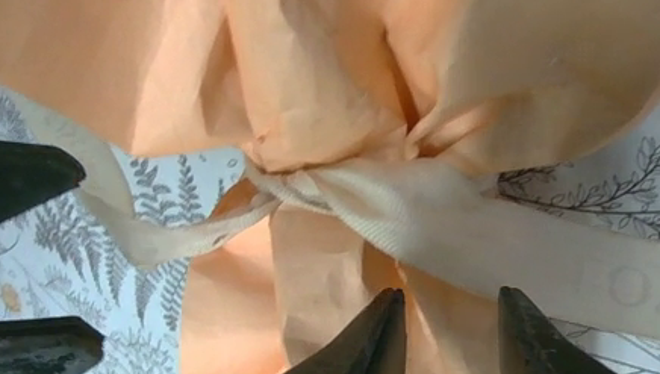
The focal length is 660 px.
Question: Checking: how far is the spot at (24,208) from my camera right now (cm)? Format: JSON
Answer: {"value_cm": 20.1}

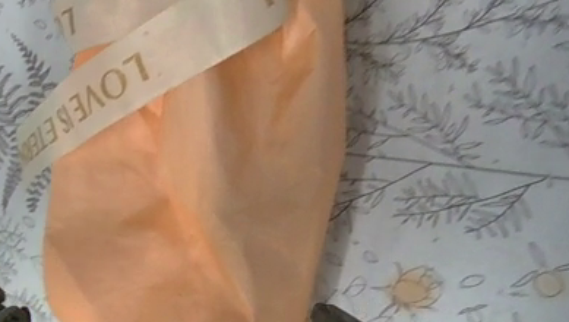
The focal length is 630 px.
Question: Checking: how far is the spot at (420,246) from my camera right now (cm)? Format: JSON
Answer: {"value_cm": 26.1}

